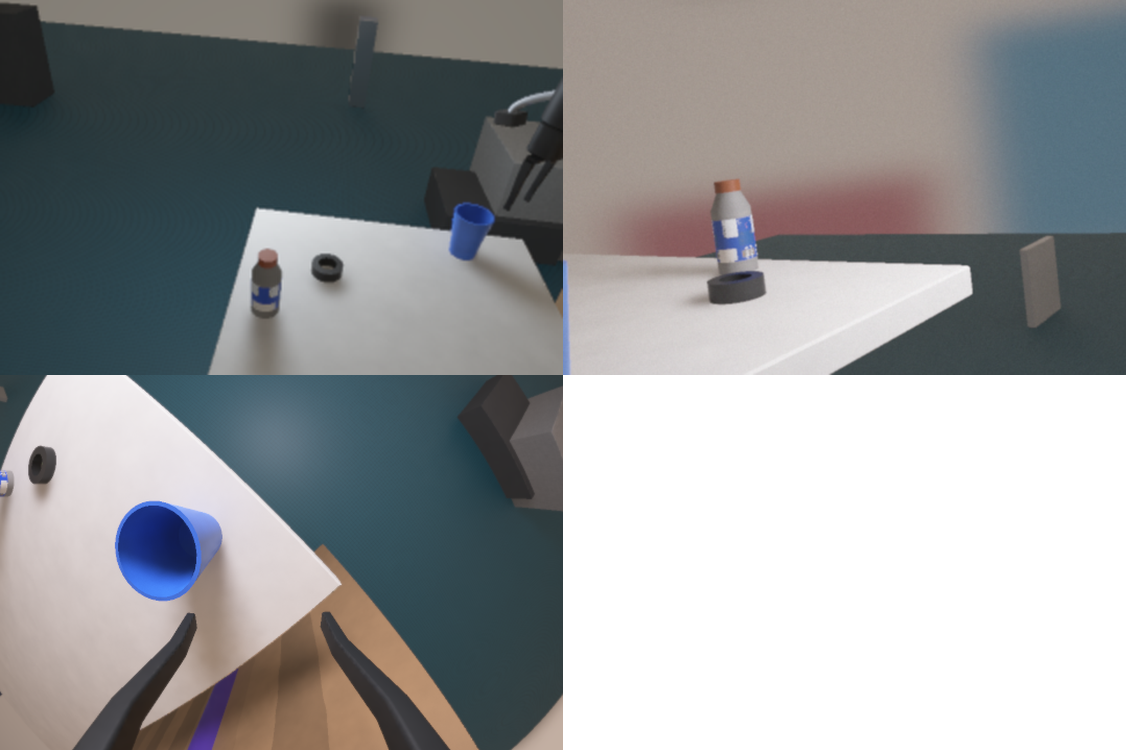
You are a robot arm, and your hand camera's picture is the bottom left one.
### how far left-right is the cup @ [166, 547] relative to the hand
Left 8.5 centimeters

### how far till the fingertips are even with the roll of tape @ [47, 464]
13.4 centimeters

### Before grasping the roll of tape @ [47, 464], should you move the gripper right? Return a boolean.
False

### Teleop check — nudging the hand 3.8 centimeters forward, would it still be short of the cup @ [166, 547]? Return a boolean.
True

